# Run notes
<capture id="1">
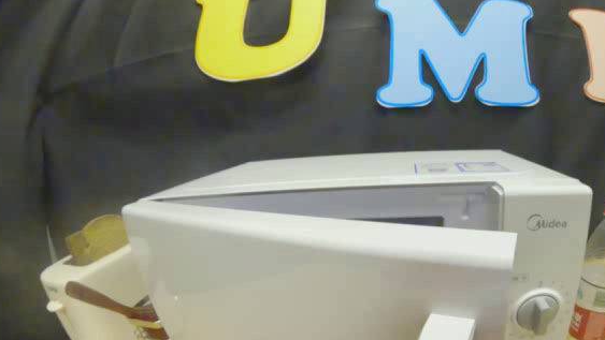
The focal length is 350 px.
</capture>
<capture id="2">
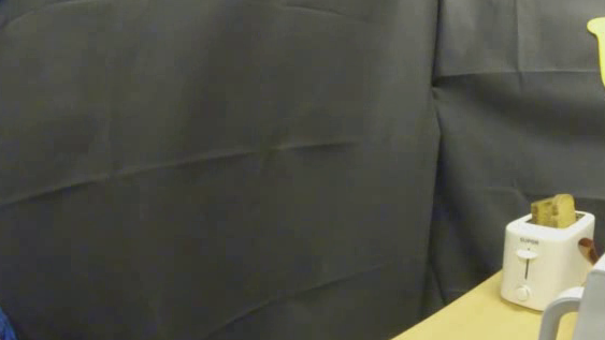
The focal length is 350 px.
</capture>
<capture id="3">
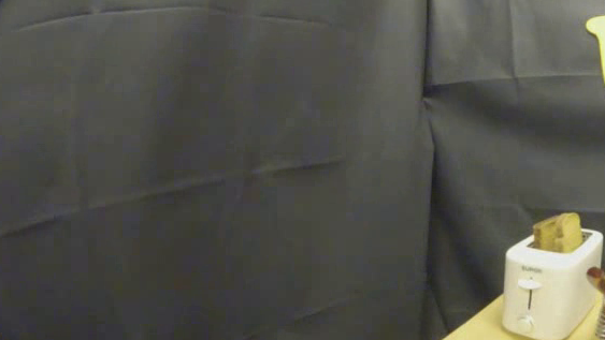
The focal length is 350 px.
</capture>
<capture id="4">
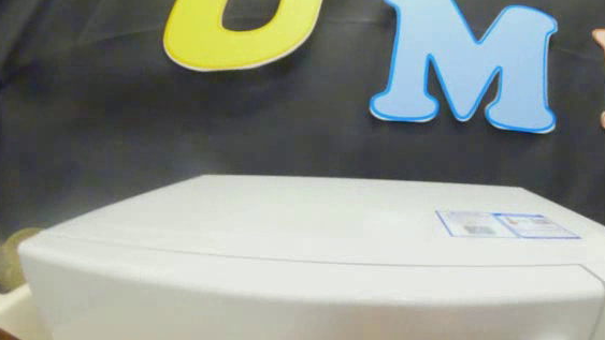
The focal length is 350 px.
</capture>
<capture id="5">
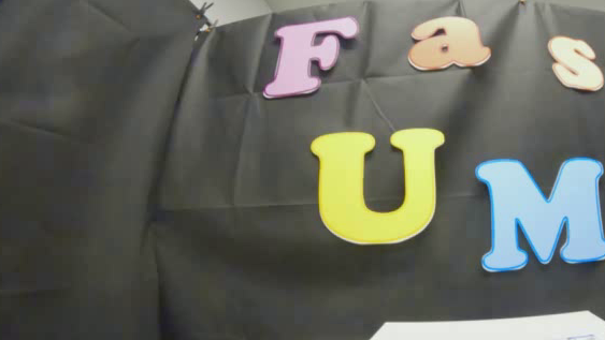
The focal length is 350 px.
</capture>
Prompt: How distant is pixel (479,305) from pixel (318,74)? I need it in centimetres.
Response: 91.9 cm

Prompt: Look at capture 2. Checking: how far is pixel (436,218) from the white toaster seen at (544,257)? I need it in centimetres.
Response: 56.5 cm

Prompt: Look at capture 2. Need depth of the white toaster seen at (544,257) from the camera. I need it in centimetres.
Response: 45.8 cm

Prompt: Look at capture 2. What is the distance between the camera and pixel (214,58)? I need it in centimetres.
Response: 70.2 cm

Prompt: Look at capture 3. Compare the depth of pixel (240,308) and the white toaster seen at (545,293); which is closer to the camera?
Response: the white toaster seen at (545,293)

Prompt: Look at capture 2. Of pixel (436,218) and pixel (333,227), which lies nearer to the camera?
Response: pixel (333,227)

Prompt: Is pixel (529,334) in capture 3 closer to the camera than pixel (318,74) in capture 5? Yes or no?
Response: yes

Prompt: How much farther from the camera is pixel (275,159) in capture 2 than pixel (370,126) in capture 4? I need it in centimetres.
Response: 18.9 cm

